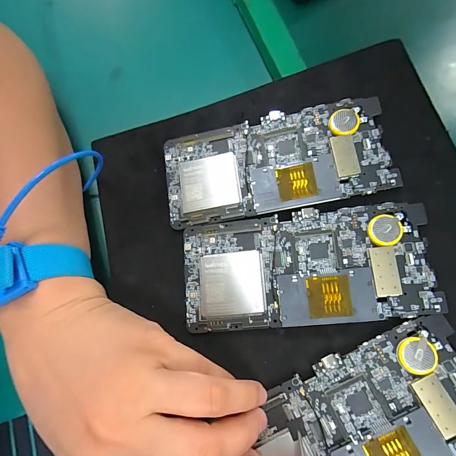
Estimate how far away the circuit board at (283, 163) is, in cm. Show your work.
Endpoints: (166, 183), (382, 143)
Real span ~ 15.4 cm
Apparent span = sqrt((382 - 166)**2 + (183 - 143)**2) = 220 px
Focal length ~ 290 px
Depth = focal length * real span / apparent span = 290 * 15.4 / 220 = 20.3 cm
